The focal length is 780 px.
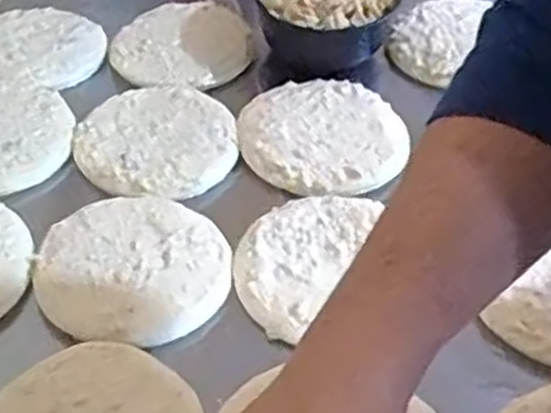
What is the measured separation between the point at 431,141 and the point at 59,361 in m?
0.30

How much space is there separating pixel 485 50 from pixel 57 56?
0.51 metres

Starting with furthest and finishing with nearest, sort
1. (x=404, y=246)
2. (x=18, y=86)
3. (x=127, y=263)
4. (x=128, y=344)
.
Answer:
(x=18, y=86)
(x=127, y=263)
(x=128, y=344)
(x=404, y=246)

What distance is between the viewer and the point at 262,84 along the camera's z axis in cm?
80.0

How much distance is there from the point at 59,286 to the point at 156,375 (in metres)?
0.11

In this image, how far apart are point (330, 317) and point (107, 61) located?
1.878ft

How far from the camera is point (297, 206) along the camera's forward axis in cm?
64.4

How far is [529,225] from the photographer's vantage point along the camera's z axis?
351mm

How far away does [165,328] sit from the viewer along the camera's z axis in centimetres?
55.0

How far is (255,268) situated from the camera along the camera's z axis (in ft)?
1.92

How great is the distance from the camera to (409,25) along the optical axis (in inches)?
32.51

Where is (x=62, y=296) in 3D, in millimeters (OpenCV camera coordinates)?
(-157, 66, 560)

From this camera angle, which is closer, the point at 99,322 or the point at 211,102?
the point at 99,322

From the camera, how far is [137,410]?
489mm

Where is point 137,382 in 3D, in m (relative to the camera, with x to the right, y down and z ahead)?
(-0.091, 0.116, 0.505)

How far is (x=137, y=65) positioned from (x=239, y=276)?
29.4cm

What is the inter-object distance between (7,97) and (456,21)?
0.46 meters

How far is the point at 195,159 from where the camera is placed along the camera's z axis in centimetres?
67.9

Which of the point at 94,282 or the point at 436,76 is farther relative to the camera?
the point at 436,76

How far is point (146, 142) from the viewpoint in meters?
0.69

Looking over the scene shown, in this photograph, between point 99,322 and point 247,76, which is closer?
point 99,322

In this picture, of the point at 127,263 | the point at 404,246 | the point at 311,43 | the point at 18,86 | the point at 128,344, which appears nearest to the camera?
the point at 404,246

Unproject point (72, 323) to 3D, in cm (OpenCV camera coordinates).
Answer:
(-14.5, 8.4, 54.6)
